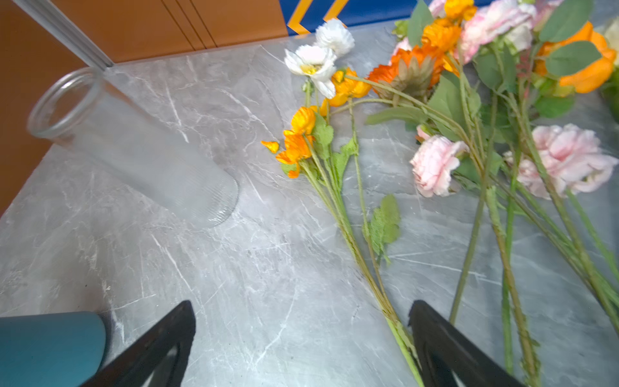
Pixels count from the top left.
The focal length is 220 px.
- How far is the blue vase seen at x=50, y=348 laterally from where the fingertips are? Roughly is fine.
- Left by 11 inches
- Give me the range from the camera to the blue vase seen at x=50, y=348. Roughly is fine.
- 9 inches
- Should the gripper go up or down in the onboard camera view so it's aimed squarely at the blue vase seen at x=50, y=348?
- Down
